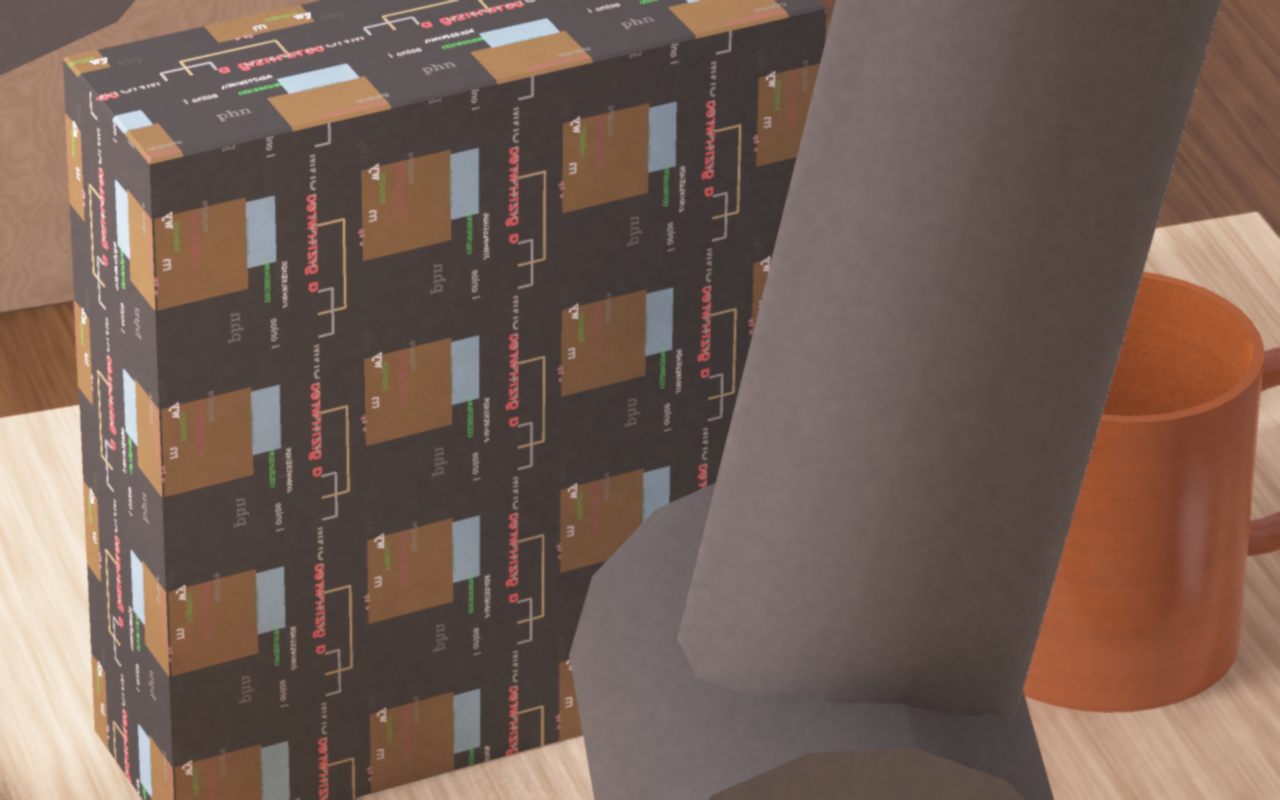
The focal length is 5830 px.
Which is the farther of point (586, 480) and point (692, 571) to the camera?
point (586, 480)

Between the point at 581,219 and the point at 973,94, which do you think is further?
the point at 581,219

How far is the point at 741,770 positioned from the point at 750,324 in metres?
0.226

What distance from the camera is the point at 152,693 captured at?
1.463 metres

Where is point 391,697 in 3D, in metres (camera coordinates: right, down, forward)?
(-0.063, 0.076, 1.483)

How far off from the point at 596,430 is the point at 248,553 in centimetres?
9.6

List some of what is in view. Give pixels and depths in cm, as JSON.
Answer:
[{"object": "box", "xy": [401, 360], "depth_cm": 143.0}]

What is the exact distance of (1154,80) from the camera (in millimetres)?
1210

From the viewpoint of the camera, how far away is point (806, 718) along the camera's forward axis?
50.29 inches

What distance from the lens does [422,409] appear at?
1440 mm

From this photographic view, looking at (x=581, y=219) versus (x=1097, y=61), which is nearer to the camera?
(x=1097, y=61)

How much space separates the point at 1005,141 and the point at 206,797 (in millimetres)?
356

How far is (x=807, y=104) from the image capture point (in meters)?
1.447

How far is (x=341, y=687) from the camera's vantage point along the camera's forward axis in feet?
4.834

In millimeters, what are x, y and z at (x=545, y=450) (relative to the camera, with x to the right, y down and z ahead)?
(-24, 13, 1465)

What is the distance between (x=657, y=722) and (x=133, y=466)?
18.8cm

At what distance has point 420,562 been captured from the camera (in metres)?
1.465

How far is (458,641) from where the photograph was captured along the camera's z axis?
148.3 cm
